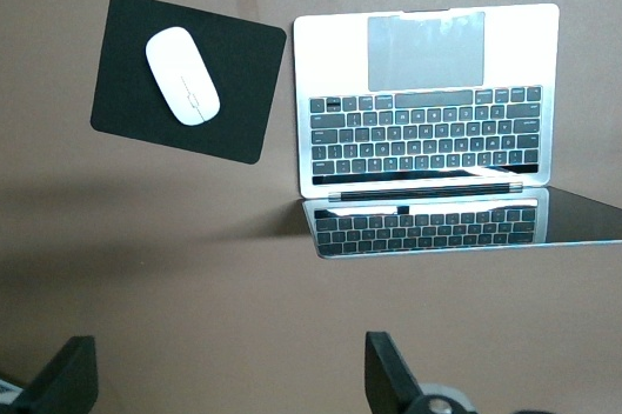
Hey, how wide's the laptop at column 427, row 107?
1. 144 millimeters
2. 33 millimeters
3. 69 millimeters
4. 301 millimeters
4. 301 millimeters
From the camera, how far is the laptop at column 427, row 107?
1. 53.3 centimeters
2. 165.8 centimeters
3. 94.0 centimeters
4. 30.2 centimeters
1. 53.3 centimeters
